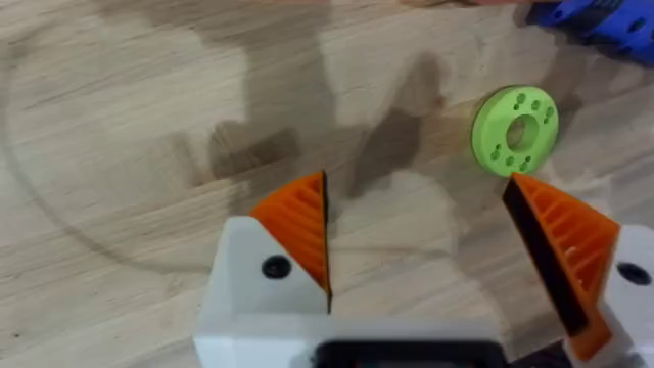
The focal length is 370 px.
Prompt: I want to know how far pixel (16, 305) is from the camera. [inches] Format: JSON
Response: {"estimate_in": 11.8}

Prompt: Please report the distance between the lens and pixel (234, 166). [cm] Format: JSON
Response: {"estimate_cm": 31.5}

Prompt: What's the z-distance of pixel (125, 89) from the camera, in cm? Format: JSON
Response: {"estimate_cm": 27.7}

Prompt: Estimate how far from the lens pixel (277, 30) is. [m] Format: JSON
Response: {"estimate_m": 0.294}

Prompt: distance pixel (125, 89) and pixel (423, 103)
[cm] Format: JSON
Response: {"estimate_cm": 25.1}

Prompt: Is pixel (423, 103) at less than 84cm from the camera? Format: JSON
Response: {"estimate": true}

